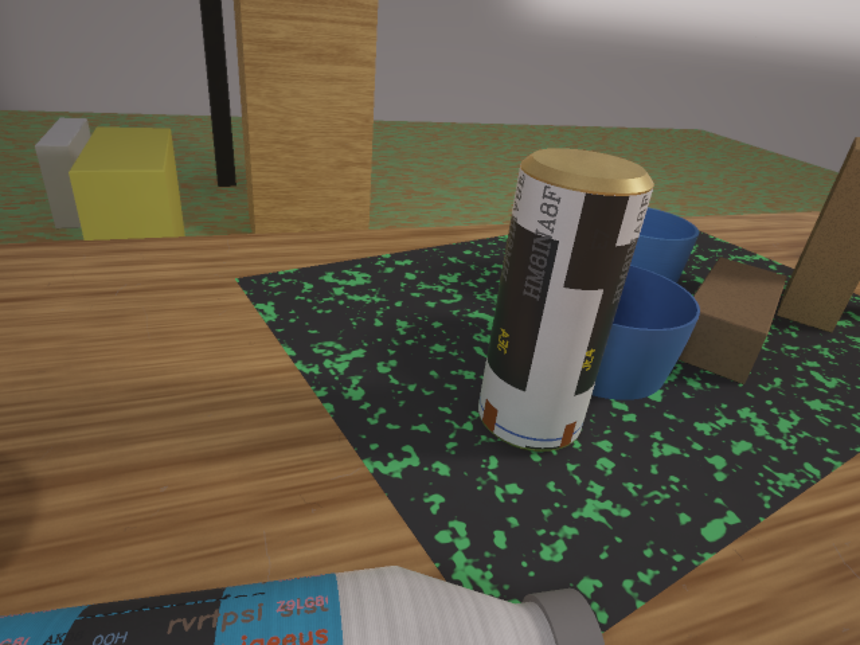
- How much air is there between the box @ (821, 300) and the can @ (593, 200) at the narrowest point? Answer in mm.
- 233 millimeters
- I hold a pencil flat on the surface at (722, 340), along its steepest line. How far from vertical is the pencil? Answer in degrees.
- 0°
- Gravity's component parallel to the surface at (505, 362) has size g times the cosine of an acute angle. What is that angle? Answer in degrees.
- 0°
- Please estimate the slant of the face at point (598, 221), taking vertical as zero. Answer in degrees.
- 0°
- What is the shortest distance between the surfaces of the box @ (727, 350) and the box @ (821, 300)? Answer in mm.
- 13 millimeters
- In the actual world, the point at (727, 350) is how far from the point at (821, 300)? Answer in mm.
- 130 millimeters
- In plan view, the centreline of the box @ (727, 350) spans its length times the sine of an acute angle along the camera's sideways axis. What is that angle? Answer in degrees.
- 32°
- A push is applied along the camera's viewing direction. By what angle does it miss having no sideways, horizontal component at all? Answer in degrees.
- 60°
